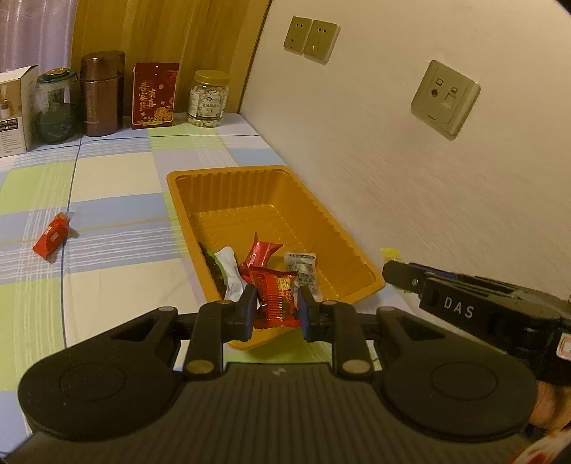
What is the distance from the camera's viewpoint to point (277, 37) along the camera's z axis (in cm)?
56.3

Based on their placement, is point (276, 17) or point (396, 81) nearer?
point (396, 81)

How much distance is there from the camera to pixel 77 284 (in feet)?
0.851

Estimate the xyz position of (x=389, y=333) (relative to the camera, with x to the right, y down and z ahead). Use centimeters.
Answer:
(3.8, 3.6, 7.9)

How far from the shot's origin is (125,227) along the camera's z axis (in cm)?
34.8

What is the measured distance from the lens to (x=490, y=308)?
0.299ft

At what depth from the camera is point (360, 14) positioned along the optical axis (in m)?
0.352

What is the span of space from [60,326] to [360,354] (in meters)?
0.321

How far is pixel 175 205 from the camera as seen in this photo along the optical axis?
1.047ft

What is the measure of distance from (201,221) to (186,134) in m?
0.310

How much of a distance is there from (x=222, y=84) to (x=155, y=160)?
0.888 ft

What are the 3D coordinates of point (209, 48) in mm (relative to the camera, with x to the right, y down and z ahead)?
(-183, -476, 582)

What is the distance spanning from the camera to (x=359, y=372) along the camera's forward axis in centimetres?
5.8

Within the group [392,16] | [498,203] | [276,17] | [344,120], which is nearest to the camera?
[498,203]

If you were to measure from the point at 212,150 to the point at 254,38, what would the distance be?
0.373 m

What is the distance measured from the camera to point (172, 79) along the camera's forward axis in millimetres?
521
